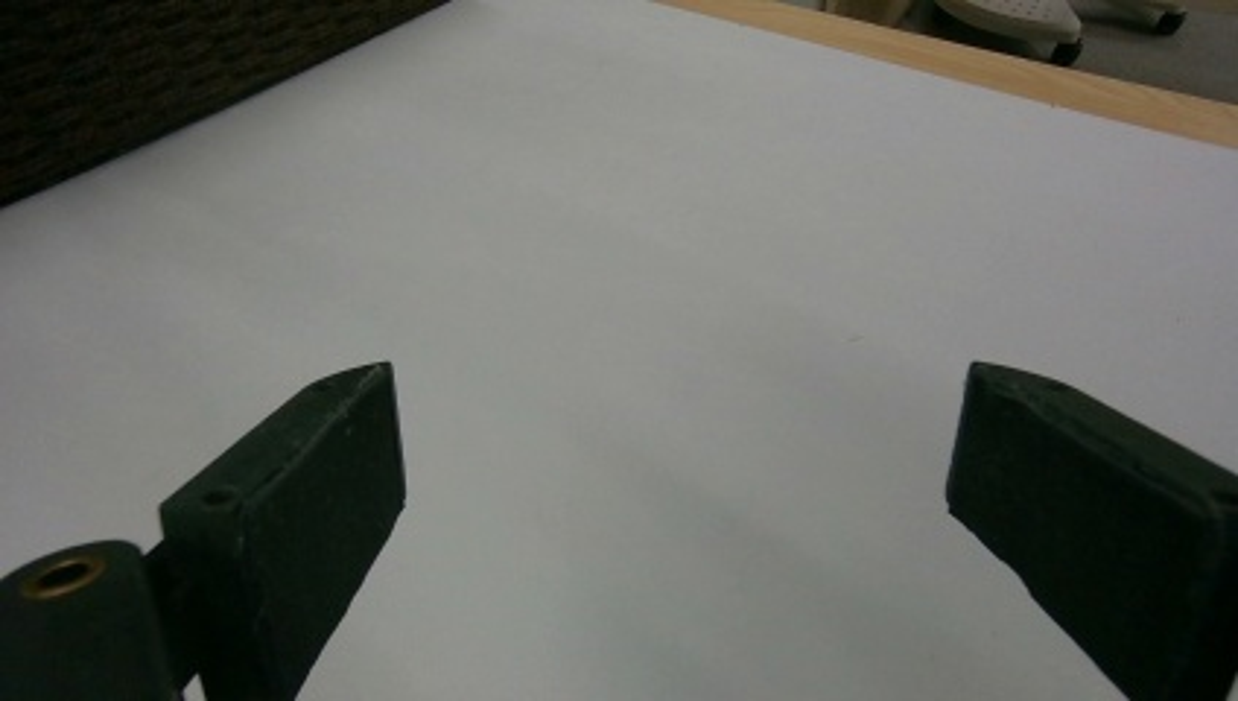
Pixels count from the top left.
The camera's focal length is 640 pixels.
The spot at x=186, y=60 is 36 millimeters above the table.
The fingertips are 99 millimeters off the table.
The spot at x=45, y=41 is 65 millimeters above the table.
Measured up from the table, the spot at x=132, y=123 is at 17 millimeters.
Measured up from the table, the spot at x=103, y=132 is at 18 millimeters.
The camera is 189 millimeters above the table.
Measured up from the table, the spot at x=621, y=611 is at 0 millimeters.
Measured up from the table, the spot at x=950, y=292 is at 0 millimeters.
